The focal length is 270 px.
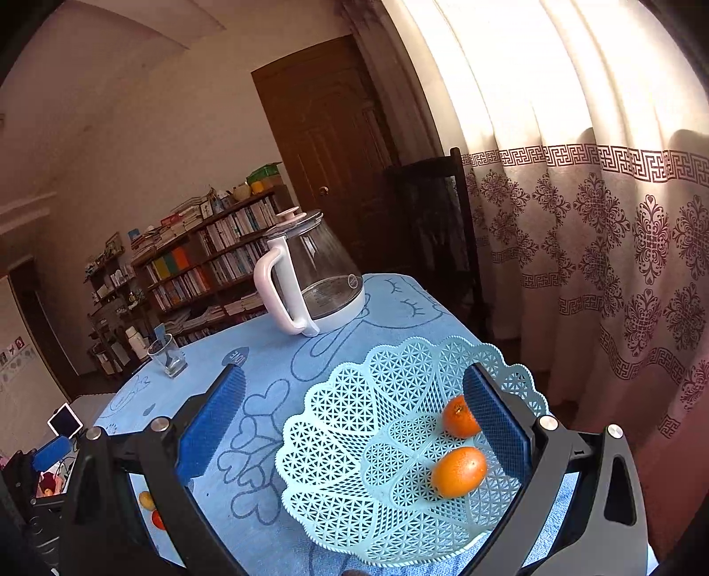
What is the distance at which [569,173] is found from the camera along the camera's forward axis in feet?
1.411

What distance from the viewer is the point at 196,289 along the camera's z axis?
6.819 feet

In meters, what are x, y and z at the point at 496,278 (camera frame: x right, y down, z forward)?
(0.596, -0.049, 1.013)

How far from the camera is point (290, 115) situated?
168.3 centimetres

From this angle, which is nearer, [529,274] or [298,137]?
[529,274]

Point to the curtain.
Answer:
(554, 110)

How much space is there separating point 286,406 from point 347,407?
10.2cm

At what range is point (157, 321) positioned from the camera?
215.5 cm

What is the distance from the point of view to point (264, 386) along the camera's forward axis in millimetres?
364

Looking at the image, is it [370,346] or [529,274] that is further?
[529,274]

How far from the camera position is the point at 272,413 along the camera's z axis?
0.312m

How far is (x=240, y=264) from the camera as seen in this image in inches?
77.97

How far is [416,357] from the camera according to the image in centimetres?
27.0

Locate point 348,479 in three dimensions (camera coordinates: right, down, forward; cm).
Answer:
(-0.2, 16.8, 20.0)

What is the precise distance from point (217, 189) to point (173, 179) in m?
0.490

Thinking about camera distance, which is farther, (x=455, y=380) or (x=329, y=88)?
(x=329, y=88)

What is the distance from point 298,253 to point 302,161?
1.683m

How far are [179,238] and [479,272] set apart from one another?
209.0cm
